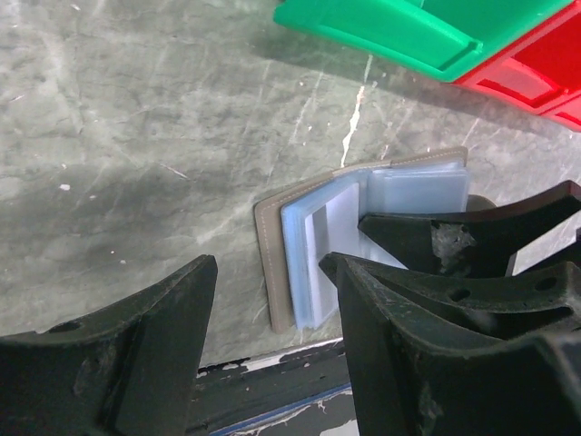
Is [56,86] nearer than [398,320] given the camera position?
No

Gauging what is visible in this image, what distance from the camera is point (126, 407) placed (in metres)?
0.079

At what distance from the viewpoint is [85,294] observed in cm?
16.9

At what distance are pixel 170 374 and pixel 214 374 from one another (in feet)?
0.468

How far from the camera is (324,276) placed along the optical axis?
0.778 feet

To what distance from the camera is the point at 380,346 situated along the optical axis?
87mm

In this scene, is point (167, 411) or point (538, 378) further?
point (167, 411)

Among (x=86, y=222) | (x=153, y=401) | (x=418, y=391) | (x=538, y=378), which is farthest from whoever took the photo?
(x=86, y=222)

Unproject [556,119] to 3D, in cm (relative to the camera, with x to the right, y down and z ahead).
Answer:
(22.3, -8.4, 29.3)

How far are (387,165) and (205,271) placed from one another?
157 mm

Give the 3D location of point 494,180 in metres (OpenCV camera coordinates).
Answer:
(0.199, -0.039, 0.344)

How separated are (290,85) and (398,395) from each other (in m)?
0.156

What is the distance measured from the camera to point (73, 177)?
148 mm

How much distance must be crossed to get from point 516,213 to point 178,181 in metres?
0.178

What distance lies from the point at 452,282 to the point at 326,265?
0.233 feet

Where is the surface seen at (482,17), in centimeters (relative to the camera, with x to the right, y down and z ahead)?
(9.7, -10.2, 17.6)

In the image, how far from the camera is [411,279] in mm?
173

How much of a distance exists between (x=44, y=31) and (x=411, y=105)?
207 mm

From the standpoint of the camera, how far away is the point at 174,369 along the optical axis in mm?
110

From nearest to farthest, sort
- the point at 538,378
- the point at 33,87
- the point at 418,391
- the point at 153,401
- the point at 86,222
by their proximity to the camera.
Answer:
the point at 538,378 < the point at 418,391 < the point at 153,401 < the point at 33,87 < the point at 86,222

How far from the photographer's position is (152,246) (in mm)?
179

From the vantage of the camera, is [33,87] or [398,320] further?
[33,87]

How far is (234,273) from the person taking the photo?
0.701 feet
